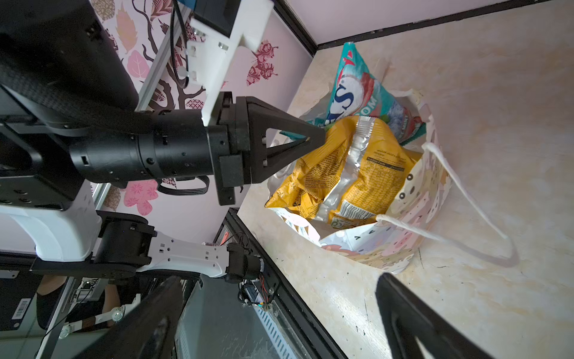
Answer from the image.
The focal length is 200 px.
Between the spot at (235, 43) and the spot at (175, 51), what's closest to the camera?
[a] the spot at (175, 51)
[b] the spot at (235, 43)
[b]
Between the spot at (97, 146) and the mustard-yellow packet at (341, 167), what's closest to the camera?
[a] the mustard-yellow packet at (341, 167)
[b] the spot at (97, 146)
[b]
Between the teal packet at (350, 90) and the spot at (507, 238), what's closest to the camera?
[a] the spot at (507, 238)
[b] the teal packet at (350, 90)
[b]
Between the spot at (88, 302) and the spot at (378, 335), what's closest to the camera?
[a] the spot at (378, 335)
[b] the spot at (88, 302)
[a]
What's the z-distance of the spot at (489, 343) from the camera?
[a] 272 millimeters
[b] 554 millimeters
[a]
